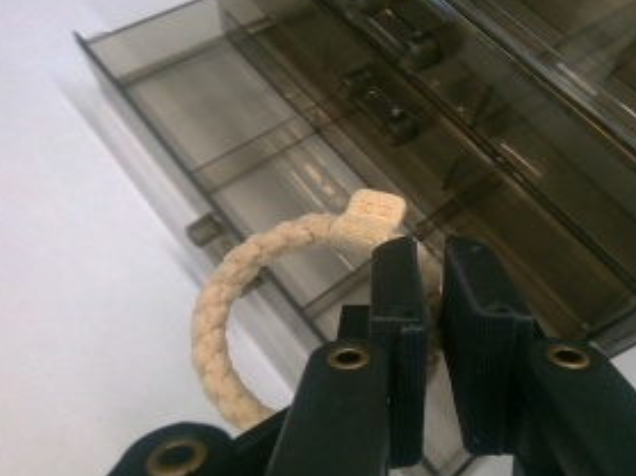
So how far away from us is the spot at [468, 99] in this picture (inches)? It's roughly 5.8 inches from the lens.
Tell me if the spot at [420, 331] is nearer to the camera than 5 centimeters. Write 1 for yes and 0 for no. 0
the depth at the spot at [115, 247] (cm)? Approximately 20.4 centimeters.
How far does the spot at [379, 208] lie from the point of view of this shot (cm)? 9.5 centimeters.
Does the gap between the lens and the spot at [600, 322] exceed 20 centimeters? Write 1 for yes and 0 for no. 0
